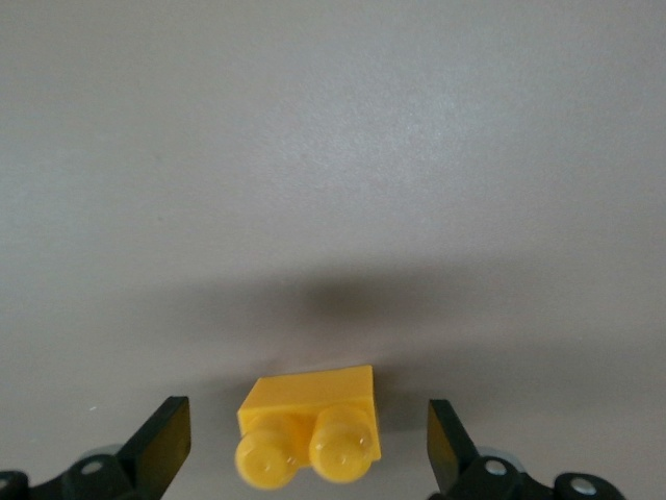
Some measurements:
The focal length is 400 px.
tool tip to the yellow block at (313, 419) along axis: 1.4 cm.
